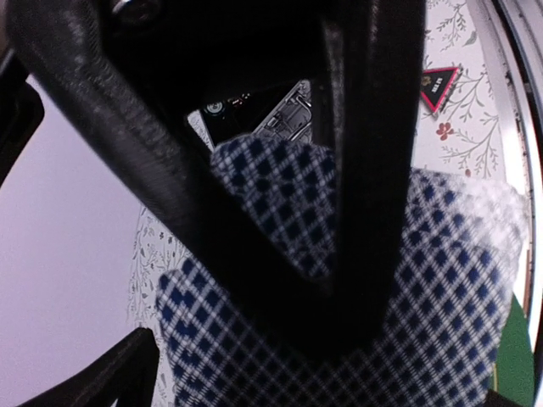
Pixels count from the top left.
Q: How far must the jaws travel forward to reach the level of the red-black triangle token?
A. 3.2 centimeters
B. 11.2 centimeters
C. 21.1 centimeters
D. 5.9 centimeters
A: C.
Q: Q: lateral offset of the red-black triangle token from the end effector's fingertips.
A. right: 17.2 centimeters
B. left: 17.2 centimeters
A: A.
Q: As viewed from the wrist camera, by how much is the red-black triangle token above or below the gripper's line?
A. down: 9.2 centimeters
B. up: 9.2 centimeters
A: B.
